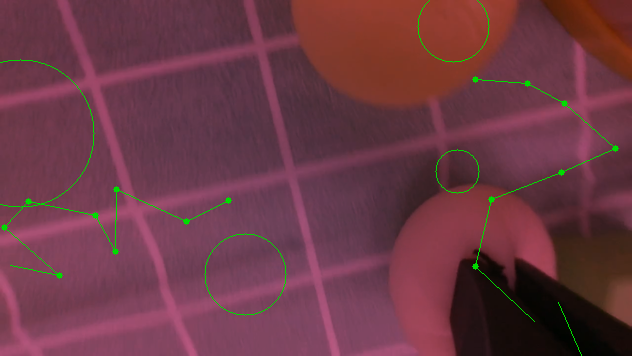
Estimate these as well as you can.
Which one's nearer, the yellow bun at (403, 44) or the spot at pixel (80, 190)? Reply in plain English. Looks like the yellow bun at (403, 44).
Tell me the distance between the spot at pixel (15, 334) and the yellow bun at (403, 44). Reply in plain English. Best guess: 15.1 cm.
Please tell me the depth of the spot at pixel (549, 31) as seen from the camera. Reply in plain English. I'd estimate 13.8 cm.
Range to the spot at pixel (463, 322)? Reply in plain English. About 10.5 cm from the camera.
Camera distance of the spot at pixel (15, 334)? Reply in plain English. Its depth is about 14.7 cm.
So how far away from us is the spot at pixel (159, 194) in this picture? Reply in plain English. Around 13.9 cm.
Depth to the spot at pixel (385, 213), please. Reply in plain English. About 14.9 cm.
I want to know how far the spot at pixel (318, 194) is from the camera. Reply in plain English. I'd say 14.5 cm.
